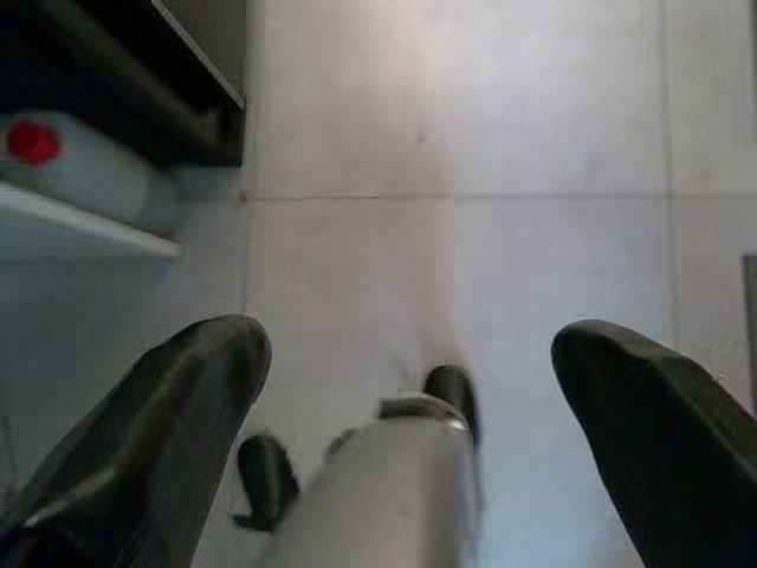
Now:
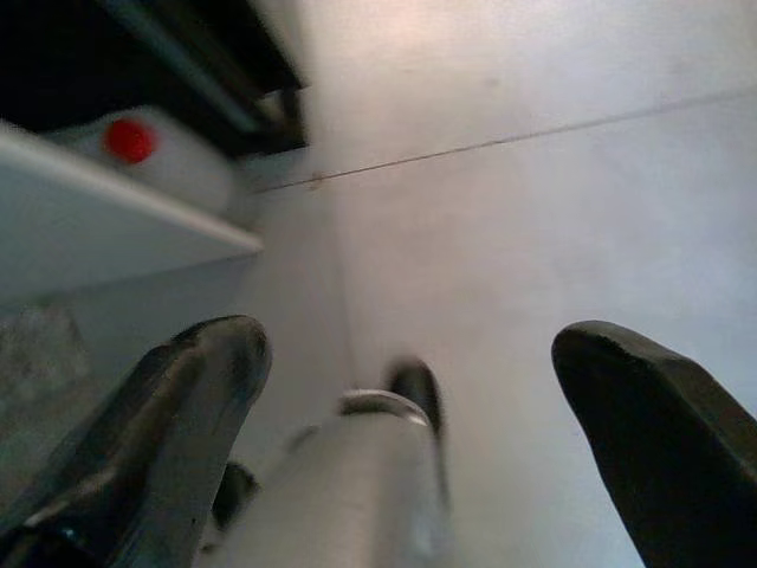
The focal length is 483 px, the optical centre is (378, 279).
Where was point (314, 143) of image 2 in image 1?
[245, 165]
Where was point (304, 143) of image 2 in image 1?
[237, 163]
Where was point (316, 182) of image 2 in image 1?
[243, 202]
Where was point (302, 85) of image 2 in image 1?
[237, 109]
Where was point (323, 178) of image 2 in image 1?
[250, 199]
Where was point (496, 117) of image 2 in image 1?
[419, 173]
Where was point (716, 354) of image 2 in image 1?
[578, 434]
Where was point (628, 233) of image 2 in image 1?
[520, 305]
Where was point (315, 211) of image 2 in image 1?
[235, 230]
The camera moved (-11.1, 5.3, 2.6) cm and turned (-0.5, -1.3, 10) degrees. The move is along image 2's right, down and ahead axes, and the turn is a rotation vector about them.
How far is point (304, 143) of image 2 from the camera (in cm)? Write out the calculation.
Match in image 1: (237, 163)
Lens distortion: small
With the camera's turn undone = (237, 163) rotated by (0.5, 1.3, -10) degrees = (230, 185)
Shift in x = 230 - 304 = -74 px
Pixels from centre = 230 - 378 = -148 px
Depth = (focal length * move right - pixels from centre * move ahead) / shift = (483 * (-11.1) - (-148) * 2.6) / (-74) = (-5361.3 - (-384.8)) / (-74) = -4976.5 / (-74) = 67.2 cm
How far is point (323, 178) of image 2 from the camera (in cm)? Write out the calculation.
Match in image 1: (250, 199)
Lens distortion: small
With the camera's turn undone = (250, 199) rotated by (0.5, 1.3, -10) degrees = (249, 218)
Shift in x = 249 - 323 = -74 px
Pixels from centre = 249 - 378 = -129 px
Depth = (focal length * move right - pixels from centre * move ahead) / shift = (483 * (-11.1) - (-129) * 2.6) / (-74) = (-5361.3 - (-335.4)) / (-74) = -5025.9 / (-74) = 67.9 cm
